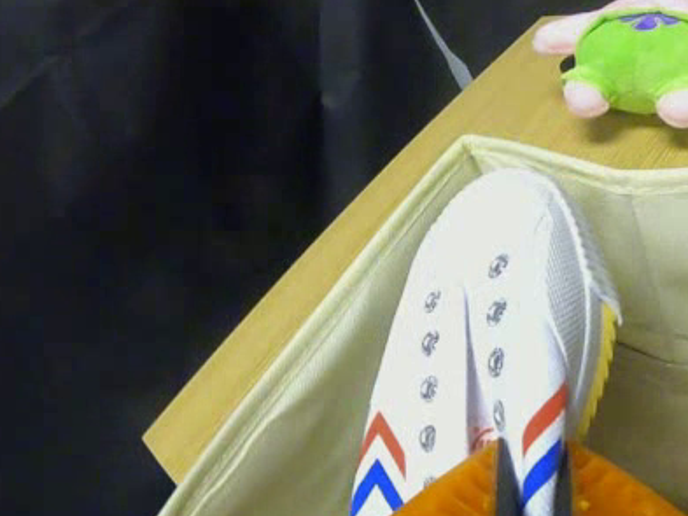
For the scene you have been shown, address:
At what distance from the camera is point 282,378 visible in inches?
9.26

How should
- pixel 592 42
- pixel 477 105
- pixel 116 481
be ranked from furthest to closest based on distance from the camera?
pixel 116 481, pixel 477 105, pixel 592 42

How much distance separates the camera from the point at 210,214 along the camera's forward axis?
980 millimetres

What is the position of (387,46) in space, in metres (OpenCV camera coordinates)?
(0.062, -0.448, 1.006)

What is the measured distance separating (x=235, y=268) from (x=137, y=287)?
0.189m

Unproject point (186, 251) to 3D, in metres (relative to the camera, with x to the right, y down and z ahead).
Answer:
(-0.276, -0.009, 0.971)

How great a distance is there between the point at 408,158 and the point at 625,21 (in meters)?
0.334

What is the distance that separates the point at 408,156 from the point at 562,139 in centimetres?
20.8

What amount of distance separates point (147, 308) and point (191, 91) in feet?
1.347

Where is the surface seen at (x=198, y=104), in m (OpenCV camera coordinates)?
(-0.254, -0.277, 0.906)

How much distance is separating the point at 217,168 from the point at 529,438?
90.3 cm

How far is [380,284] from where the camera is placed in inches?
10.13

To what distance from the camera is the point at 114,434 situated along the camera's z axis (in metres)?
0.959

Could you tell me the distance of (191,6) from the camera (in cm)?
83.6

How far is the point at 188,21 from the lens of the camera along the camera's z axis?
0.842m

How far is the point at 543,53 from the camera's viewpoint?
20.53 inches

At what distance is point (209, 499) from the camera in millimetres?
213

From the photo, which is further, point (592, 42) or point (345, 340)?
point (592, 42)

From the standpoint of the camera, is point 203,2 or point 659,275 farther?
point 203,2

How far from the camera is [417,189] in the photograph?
0.274m

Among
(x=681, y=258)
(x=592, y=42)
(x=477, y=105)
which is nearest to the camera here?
(x=681, y=258)

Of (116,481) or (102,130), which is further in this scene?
(116,481)

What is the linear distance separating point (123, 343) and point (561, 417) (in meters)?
0.930
